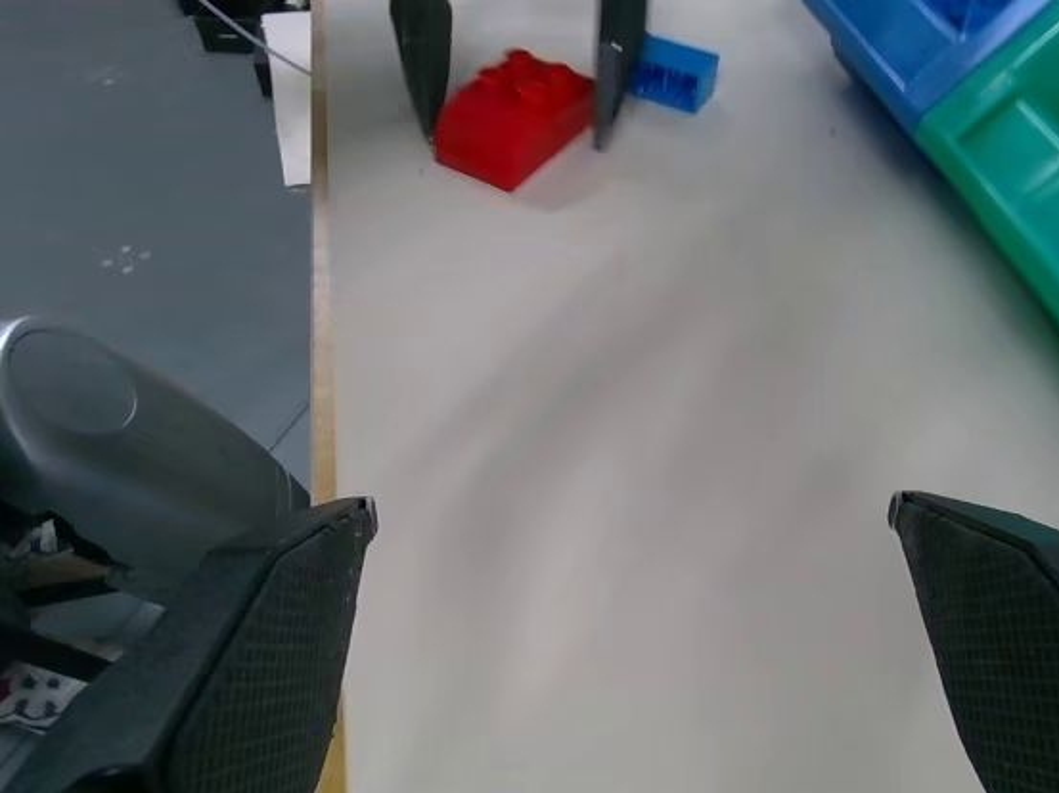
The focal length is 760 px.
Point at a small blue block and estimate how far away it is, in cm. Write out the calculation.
Position in the image: (665, 71)
Endpoints: (666, 105), (684, 45)
Apparent size = √((684 − 666)² + (105 − 45)²) = 63 px
Actual size ≈ 2.1 cm
Distance from the camera = focal length × actual size ÷ apparent size = 760 × 2.1 ÷ 63 = 25.3 cm
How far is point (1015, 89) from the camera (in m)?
0.21
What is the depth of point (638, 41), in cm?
25.3
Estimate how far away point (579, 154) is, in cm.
25.9
